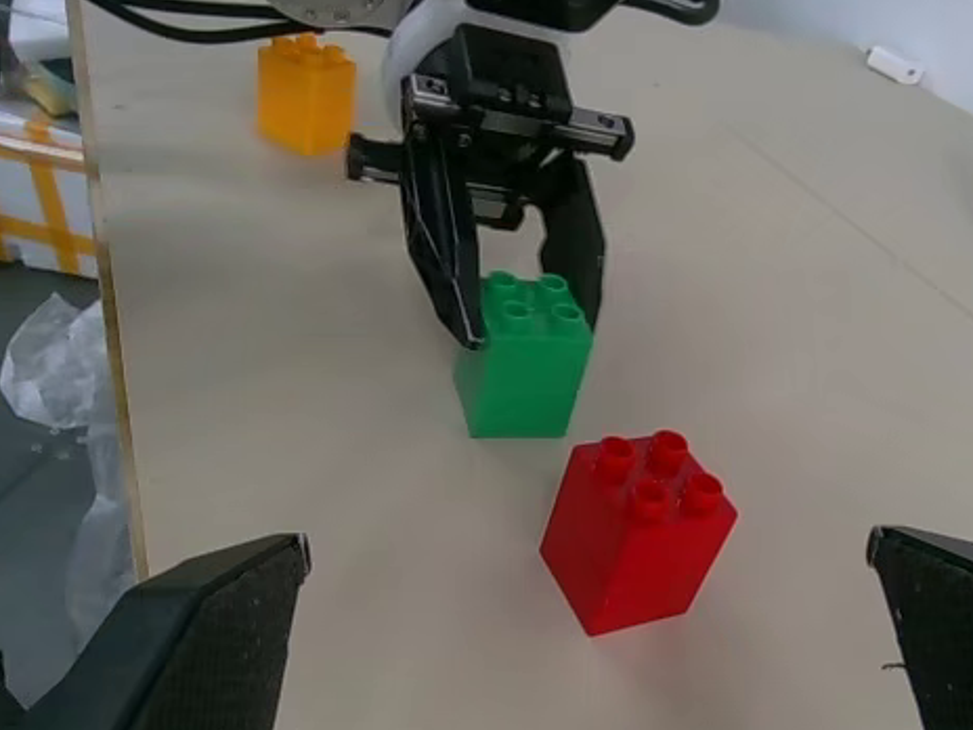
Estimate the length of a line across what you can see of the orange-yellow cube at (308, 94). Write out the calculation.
True size ≈ 4.0 cm
Edges: (258, 94), (353, 94)
Size in pixels = 353 - 258 = 95 px
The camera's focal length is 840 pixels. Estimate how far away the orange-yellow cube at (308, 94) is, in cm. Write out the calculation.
Depth = focal length * true size / size in pixels = 840 * 4.0 / 95 = 35.4 cm
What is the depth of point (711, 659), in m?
0.212
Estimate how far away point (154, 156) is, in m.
0.339
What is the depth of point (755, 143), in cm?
55.7
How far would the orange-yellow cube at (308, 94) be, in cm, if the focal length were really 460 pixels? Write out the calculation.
Depth = focal length * true size / size in pixels = 460 * 4.0 / 95 = 19.4 cm
